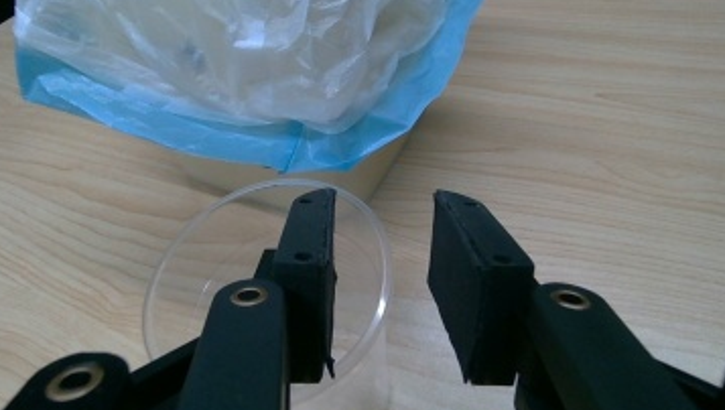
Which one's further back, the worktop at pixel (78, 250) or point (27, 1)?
The worktop at pixel (78, 250)

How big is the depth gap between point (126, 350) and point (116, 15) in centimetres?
4.8 cm

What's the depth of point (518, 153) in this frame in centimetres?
26.5 cm

